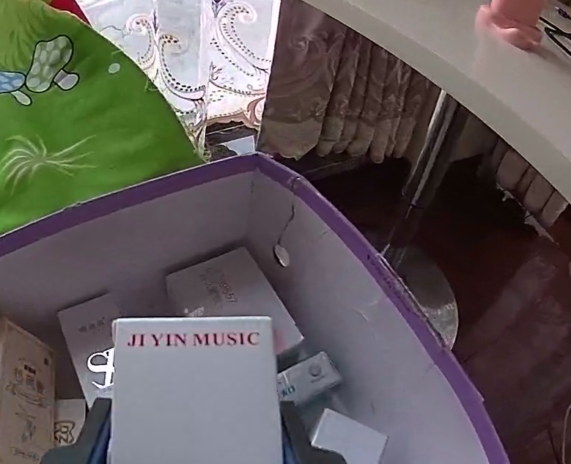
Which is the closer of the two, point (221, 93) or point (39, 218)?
point (39, 218)

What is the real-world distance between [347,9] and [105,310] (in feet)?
0.899

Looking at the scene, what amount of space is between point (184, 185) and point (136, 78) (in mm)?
104

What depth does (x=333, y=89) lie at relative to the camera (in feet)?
3.323

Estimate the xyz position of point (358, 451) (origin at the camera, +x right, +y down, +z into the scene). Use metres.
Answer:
(0.048, 0.127, 0.243)

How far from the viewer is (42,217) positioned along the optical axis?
23.8cm

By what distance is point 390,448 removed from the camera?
0.264 meters

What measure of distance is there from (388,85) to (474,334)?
0.634 m

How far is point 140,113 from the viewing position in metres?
0.300

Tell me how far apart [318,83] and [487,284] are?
0.700 metres

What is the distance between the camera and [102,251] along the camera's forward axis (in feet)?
0.883

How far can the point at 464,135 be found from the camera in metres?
1.235

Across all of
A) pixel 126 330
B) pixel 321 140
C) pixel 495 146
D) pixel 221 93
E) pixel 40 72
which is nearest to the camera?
pixel 126 330

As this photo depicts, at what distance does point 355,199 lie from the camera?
1171 millimetres

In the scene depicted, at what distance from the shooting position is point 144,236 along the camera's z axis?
0.283m

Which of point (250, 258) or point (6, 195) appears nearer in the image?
point (6, 195)

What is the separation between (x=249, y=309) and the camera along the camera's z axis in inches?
11.90

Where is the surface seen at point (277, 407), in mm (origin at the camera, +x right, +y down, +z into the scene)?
(-1, 41, 100)

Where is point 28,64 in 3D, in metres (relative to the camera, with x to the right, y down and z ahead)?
(-0.215, -0.156, 0.332)

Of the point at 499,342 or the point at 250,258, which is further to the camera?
the point at 499,342

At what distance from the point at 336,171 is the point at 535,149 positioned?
0.926 m

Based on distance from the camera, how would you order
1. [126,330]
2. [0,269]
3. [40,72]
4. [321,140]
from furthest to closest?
[321,140] > [40,72] > [0,269] > [126,330]

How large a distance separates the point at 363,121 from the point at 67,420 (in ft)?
3.260
